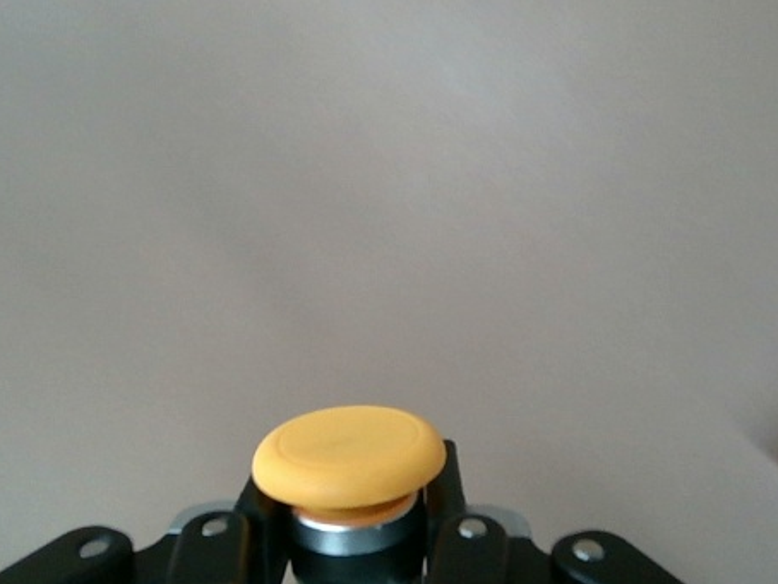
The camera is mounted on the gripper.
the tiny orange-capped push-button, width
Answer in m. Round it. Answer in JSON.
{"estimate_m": 0.04}
